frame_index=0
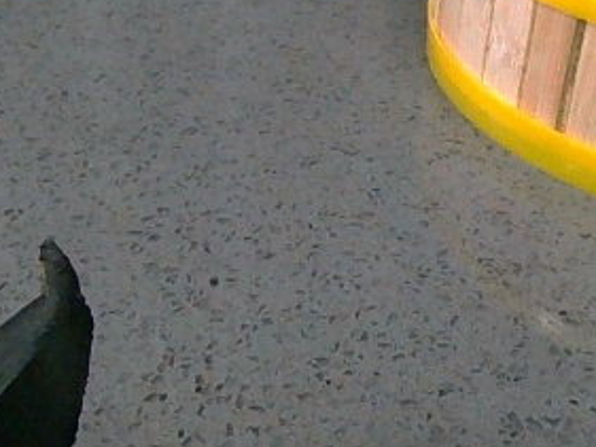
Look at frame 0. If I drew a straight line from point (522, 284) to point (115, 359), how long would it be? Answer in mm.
100

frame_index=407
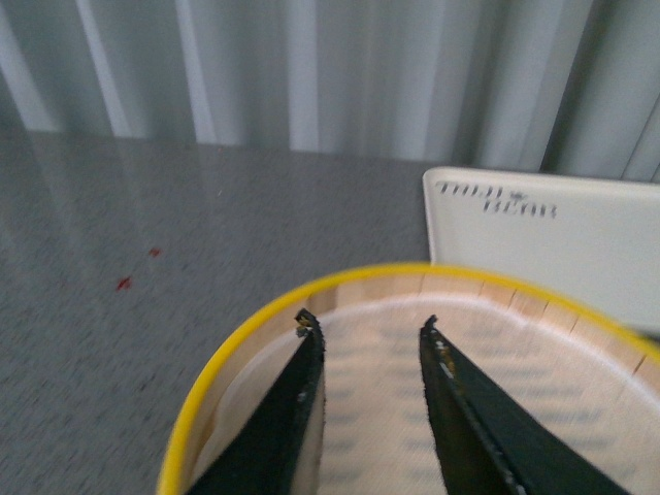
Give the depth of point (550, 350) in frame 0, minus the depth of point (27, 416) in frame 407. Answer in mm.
-31

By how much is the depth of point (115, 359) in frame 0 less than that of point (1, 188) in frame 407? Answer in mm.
296

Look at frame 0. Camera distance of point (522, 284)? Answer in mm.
213

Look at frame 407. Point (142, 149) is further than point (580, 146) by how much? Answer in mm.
93

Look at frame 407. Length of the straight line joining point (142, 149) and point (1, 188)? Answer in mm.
200

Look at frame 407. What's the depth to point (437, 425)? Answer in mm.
86

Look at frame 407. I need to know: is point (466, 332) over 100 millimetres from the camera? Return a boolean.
True

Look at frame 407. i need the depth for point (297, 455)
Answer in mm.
63

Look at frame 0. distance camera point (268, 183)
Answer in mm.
249

